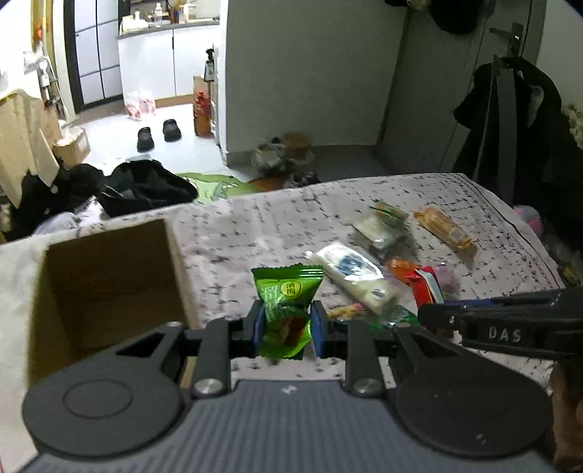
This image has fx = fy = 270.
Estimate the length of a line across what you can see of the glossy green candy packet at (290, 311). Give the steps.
Actual span ≈ 5.4 cm
Opposite edges: (287, 266), (293, 356)
Span in the image = √((293 − 287)² + (356 − 266)²) = 90 px
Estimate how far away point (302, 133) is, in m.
1.374
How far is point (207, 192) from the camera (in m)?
1.183
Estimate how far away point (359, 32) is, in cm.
101.7
